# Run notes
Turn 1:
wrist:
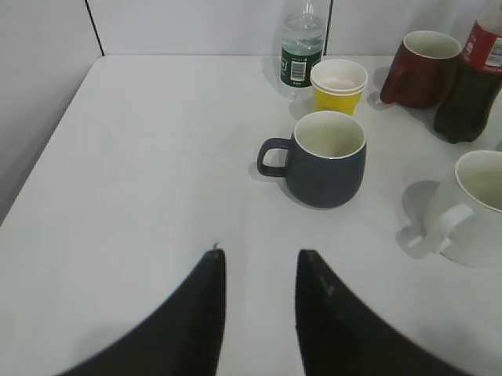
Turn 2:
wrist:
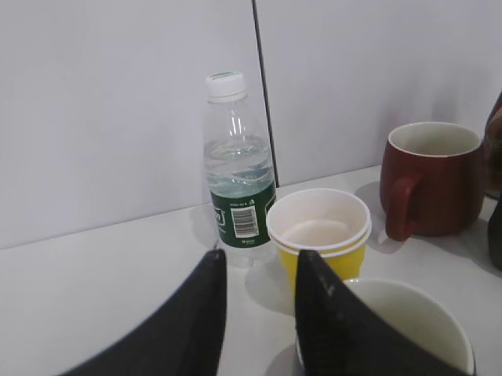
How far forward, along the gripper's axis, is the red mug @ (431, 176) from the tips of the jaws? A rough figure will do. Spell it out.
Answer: twenty centimetres
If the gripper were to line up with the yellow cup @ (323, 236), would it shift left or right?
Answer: right
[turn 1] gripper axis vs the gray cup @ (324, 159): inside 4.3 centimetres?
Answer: no
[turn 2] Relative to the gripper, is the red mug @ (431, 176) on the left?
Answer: no
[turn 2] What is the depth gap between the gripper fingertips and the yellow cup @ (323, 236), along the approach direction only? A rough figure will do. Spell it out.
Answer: sixteen centimetres
